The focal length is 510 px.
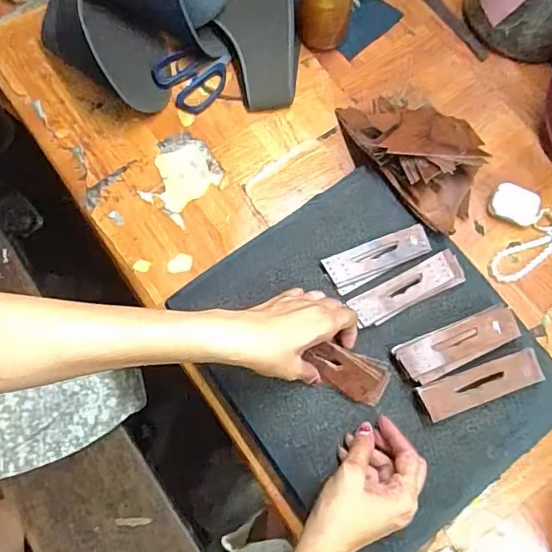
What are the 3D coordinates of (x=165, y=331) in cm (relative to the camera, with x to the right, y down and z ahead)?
(-8.4, 4.2, 38.9)

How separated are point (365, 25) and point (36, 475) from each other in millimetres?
790

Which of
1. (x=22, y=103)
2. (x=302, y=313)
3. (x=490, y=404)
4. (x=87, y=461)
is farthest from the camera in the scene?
(x=87, y=461)

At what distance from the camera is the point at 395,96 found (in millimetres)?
638

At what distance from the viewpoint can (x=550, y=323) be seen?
22.08 inches

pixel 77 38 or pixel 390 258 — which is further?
pixel 77 38

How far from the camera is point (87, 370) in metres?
0.377

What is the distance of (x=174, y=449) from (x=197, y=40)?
3.055 feet

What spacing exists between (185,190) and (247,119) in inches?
4.70

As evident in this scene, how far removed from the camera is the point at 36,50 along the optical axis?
0.648 m

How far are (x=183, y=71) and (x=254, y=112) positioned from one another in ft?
0.342

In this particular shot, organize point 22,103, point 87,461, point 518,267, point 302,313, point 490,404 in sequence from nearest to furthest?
point 302,313 → point 490,404 → point 518,267 → point 22,103 → point 87,461

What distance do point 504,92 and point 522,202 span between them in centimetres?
15.0

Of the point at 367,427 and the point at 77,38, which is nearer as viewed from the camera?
the point at 367,427

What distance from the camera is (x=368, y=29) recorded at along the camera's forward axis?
0.657 metres

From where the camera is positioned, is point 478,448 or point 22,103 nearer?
point 478,448

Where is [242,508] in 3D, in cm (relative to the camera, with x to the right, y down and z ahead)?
(-5.0, 35.2, 77.0)

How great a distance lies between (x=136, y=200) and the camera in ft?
1.959

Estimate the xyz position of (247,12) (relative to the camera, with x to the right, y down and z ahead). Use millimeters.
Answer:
(-39, -363, 702)

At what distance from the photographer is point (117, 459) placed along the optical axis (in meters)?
0.769

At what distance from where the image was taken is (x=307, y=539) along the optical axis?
40.0 cm

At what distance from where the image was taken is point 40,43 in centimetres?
64.7

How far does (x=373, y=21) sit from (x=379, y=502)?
1.877ft
